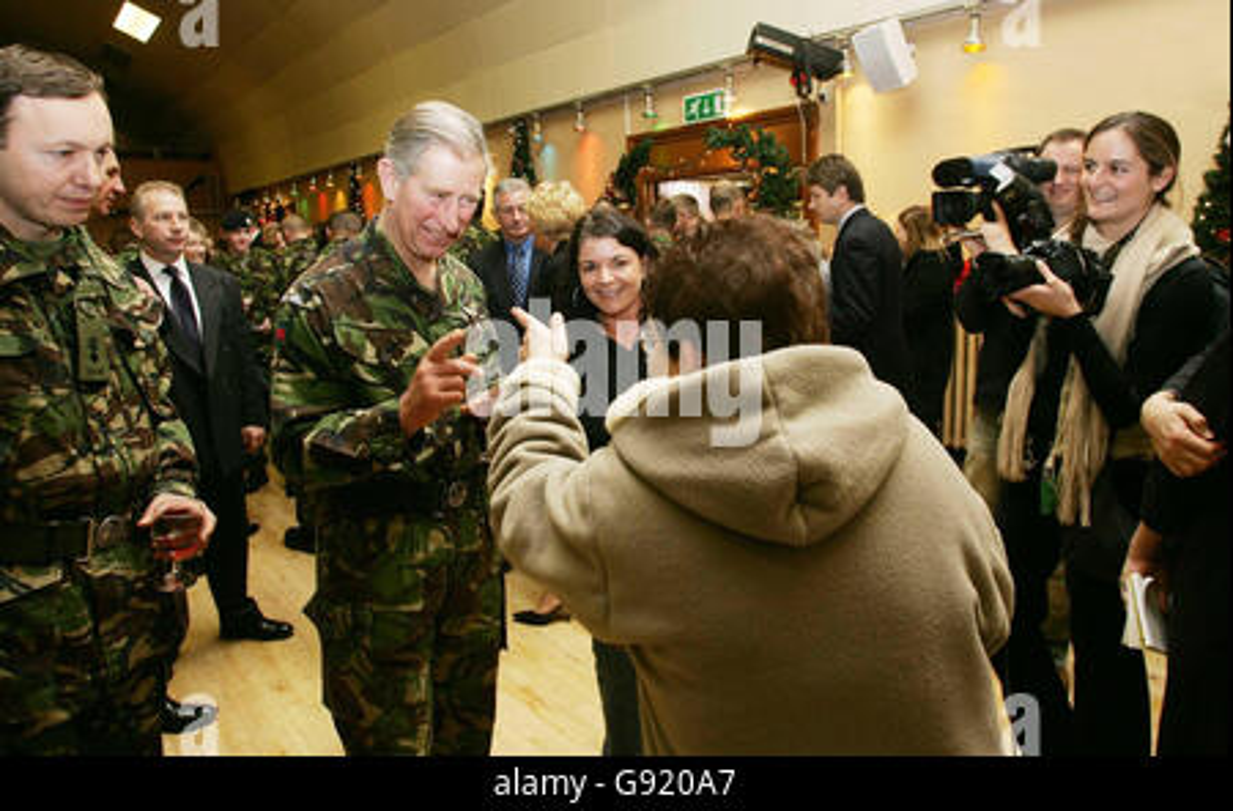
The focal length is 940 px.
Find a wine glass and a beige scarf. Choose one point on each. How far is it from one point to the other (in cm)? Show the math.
Wine glass: pixel (173, 546), depth: about 181.5 cm
Beige scarf: pixel (1075, 395), depth: about 207.3 cm
Gap across the image: about 189.3 cm
Depth gap = 207.3 - 181.5 = 25.8 cm
Distance = sqrt(gap across the image^2 + depth gap^2) = sqrt(189.3^2 + 25.8^2) = 191.1 cm
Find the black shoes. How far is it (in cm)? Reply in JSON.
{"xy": [253, 626], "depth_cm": 351.5}
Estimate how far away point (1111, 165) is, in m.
1.96
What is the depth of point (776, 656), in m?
1.18
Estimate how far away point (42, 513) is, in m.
1.66
